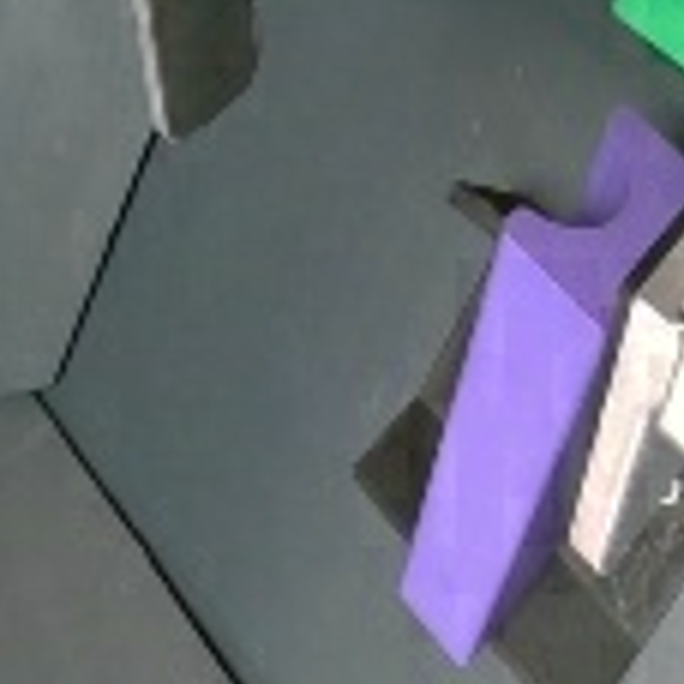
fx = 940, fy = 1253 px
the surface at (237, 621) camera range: 462 mm
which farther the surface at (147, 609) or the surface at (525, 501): the surface at (147, 609)
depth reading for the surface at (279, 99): 439 mm
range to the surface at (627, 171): 259 mm
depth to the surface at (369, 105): 416 mm
